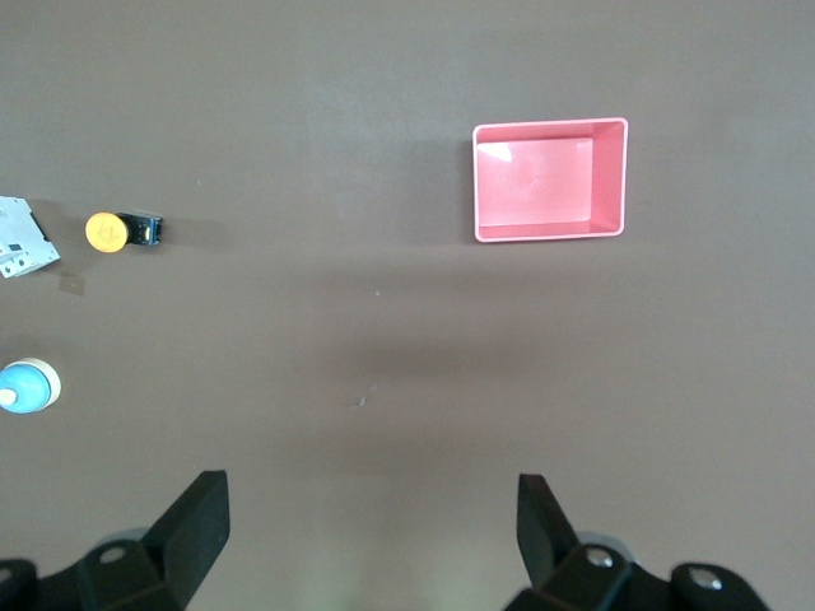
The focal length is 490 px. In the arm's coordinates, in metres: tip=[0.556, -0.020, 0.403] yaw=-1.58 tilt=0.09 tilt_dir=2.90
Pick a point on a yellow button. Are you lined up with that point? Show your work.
Yellow button: pixel (106, 229)
Where the gripper would land: (404, 287)
Gap right in the image ≈ -0.288 m
Gap up in the image ≈ 0.074 m
Image right, in the arm's axes = (cos(yaw), sin(yaw)) = (cos(-1.58), sin(-1.58)) = (-0.009, -1.000)
Image up, in the arm's axes = (-sin(yaw), cos(yaw)) = (1.000, -0.009)
Move = gap right × image right + gap up × image up = -0.288 × (-0.009, -1.000) + 0.074 × (1.000, -0.009) = (0.077, 0.287) m
New position = tip + move = (0.556, -0.020) + (0.077, 0.287) = (0.633, 0.267) m
Distance to move = √(0.077² + 0.287²) = 0.297 m
Lined up (within 0.02 m)? 0.297 ≥ 0.02, so no
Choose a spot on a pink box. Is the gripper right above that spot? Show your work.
Pink box: pixel (550, 177)
Where the gripper would land: (404, 287)
Gap right in the image ≈ 0.160 m
Gap up in the image ≈ 0.119 m
Image right, in the arm's axes = (cos(yaw), sin(yaw)) = (cos(-1.58), sin(-1.58)) = (-0.009, -1.000)
Image up, in the arm's axes = (-sin(yaw), cos(yaw)) = (1.000, -0.009)
Move = gap right × image right + gap up × image up = 0.160 × (-0.009, -1.000) + 0.119 × (1.000, -0.009) = (0.118, -0.161) m
New position = tip + move = (0.556, -0.020) + (0.118, -0.161) = (0.674, -0.181) m
Distance to move = √(0.118² + (-0.161)²) = 0.200 m
Lined up (within 0.02 m)? 0.200 ≥ 0.02, so no
